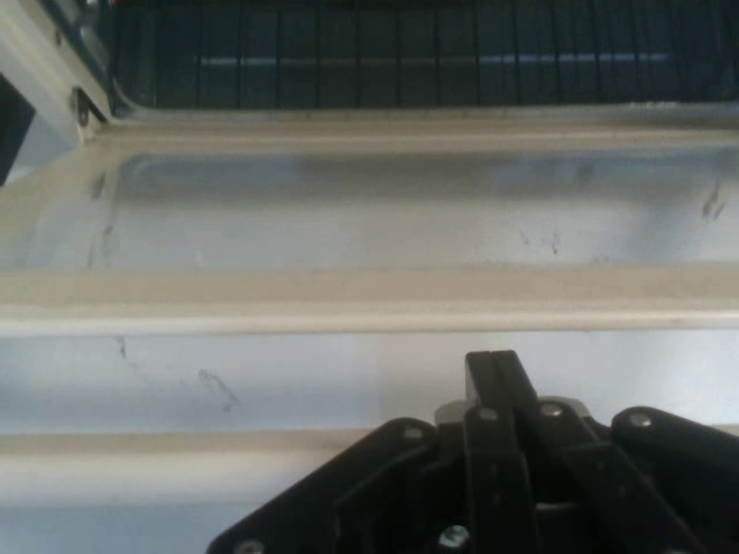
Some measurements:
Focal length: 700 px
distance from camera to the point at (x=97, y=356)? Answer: 398 mm
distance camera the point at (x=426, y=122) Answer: 432 mm
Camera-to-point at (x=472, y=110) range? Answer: 432 mm
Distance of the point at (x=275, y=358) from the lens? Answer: 396 mm
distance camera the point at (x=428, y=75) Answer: 435 mm
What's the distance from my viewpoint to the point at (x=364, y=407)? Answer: 388 mm
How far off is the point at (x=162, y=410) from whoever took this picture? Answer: 388 mm
